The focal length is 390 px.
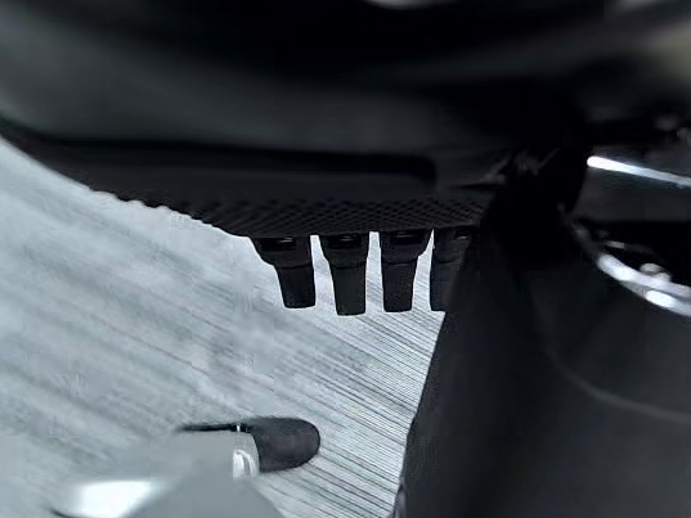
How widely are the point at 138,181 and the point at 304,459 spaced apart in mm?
483

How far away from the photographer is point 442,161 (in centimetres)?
6.1

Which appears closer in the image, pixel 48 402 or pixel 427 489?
pixel 427 489

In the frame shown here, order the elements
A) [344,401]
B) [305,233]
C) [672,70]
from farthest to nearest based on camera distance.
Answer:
[344,401]
[305,233]
[672,70]

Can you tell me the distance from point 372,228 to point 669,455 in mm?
67

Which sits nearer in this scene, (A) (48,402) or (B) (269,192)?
(B) (269,192)

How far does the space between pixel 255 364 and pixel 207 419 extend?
0.086 m

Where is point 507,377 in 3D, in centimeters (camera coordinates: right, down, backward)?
(2.4, 1.7, -5.6)

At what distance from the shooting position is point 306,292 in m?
0.175

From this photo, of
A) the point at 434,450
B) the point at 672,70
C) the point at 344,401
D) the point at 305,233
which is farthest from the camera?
the point at 344,401

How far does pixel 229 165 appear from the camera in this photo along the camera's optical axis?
64mm

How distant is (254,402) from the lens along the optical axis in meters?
0.508

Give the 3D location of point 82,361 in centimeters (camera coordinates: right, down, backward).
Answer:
(-35.5, 14.0, -55.7)

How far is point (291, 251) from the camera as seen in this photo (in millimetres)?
142

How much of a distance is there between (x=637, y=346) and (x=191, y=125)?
0.065 m

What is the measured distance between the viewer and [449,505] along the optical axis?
0.067 metres

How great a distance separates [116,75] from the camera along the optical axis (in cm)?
5.1

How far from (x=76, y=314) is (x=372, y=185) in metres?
0.633

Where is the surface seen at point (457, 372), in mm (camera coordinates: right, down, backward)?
(19, 19, -65)

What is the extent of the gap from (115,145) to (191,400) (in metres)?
0.530

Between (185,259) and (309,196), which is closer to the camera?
(309,196)

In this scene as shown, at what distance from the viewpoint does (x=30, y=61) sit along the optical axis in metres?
0.051

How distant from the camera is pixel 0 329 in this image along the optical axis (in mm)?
546
